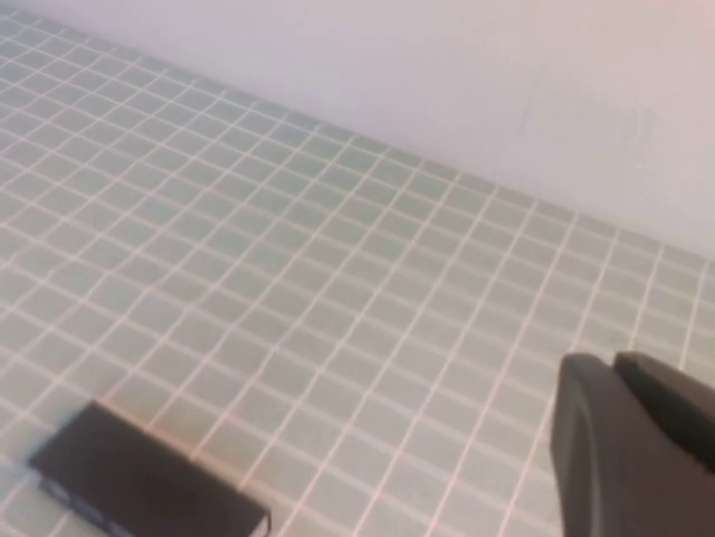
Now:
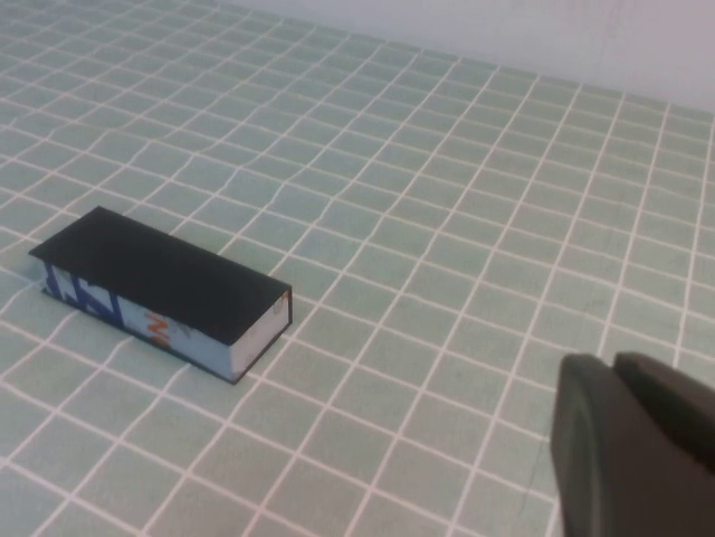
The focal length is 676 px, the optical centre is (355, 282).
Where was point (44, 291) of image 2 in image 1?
[39, 487]
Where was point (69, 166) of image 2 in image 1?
[67, 320]
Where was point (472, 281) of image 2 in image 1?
[444, 481]
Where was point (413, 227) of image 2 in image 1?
[394, 407]
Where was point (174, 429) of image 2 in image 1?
out of view
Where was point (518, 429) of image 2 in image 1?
out of view
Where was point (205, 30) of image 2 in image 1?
[205, 131]
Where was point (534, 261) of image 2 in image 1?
[506, 455]
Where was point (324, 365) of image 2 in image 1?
out of view
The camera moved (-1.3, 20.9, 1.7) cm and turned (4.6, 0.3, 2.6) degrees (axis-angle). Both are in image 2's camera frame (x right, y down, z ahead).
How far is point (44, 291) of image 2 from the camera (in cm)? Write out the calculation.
Same point in image 1: (39, 487)
Lens distortion: small
Without the rotation = (39, 487) rotated by (-4.6, -0.3, -2.6) degrees = (37, 563)
Parallax in y = 563 - 291 = 272 px
Pixels from centre = 563 - 282 = 281 px
Depth = (focal length * move down - pixels from centre * move ahead) / parallax = (676 * 20.9 - 281 * 1.7) / 272 = (14128.4 - 477.7) / 272 = 13650.7 / 272 = 50.2 cm
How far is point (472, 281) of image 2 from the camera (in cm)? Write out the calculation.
Same point in image 1: (444, 481)
Lens distortion: small
Without the rotation = (444, 481) rotated by (-4.6, -0.3, -2.6) degrees = (453, 537)
Parallax in y = 537 - 281 = 256 px
Pixels from centre = 537 - 282 = 255 px
Depth = (focal length * move down - pixels from centre * move ahead) / parallax = (676 * 20.9 - 255 * 1.7) / 256 = (14128.4 - 433.5) / 256 = 13694.9 / 256 = 53.5 cm
